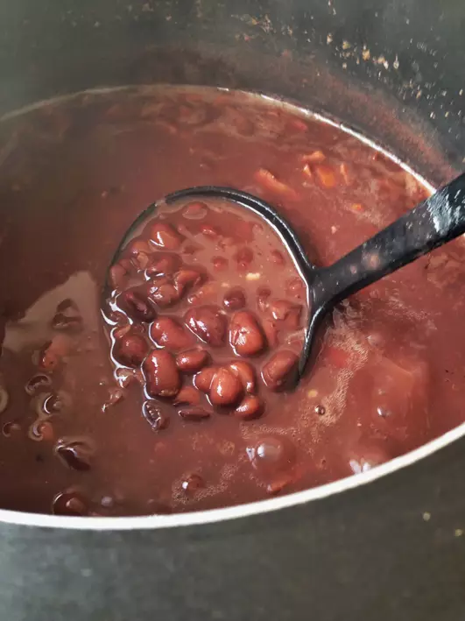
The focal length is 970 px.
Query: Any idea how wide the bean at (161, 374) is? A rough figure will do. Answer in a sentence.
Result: The physical width of the bean at (161, 374) comes out to 1 centimeter.
